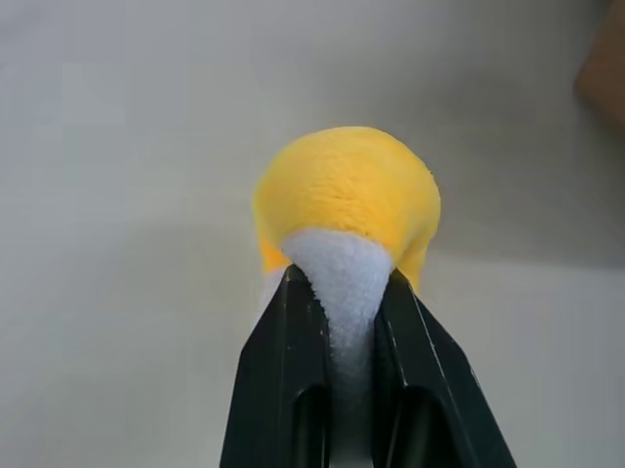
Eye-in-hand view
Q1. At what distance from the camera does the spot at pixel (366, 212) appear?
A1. 7.4 cm.

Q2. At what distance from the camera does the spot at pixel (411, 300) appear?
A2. 6.8 cm.

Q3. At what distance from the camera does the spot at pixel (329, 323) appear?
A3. 6.5 cm.

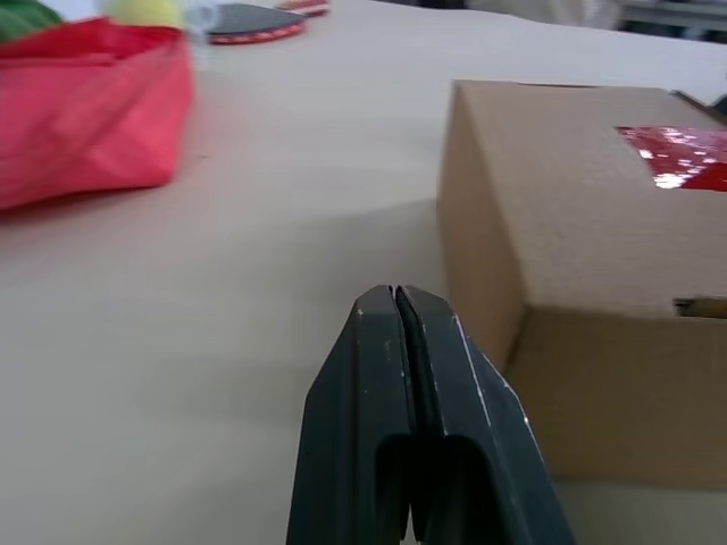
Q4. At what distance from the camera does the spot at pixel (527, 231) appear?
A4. 9.6 cm.

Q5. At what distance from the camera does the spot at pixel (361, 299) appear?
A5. 8.3 cm.

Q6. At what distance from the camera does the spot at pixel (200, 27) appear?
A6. 39.7 cm.

